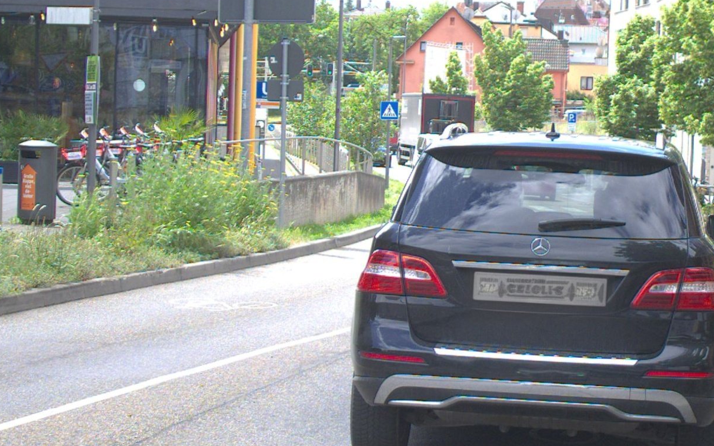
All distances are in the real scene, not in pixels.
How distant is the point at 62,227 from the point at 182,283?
3318 millimetres

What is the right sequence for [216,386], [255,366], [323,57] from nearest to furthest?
[216,386]
[255,366]
[323,57]

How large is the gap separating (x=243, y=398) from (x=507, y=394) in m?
3.85

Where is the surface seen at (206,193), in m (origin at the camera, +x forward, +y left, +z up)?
(24.98, 1.87, 0.37)

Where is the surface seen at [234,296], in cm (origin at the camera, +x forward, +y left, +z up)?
(2110, 128, -76)

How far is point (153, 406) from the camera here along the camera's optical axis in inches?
481

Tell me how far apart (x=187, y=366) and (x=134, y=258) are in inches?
292

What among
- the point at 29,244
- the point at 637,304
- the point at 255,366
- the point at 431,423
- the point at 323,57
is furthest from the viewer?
the point at 323,57

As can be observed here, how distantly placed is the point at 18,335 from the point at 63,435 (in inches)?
221

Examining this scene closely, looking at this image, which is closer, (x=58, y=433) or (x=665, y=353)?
(x=665, y=353)

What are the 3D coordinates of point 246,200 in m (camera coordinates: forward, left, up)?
(25.17, 1.38, 0.28)

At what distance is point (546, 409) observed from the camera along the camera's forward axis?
9153 millimetres

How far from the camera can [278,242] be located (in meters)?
27.0

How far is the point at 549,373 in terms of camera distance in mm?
9069

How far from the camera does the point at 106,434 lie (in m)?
11.0

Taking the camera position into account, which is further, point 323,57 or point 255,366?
point 323,57

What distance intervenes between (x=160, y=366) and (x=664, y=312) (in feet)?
19.4

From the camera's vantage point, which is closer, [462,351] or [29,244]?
[462,351]

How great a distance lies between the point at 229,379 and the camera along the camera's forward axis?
13732mm

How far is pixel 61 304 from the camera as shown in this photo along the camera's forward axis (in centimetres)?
1900

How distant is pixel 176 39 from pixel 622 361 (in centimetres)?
3717

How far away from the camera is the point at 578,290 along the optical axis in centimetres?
927

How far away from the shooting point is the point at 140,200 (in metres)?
25.1
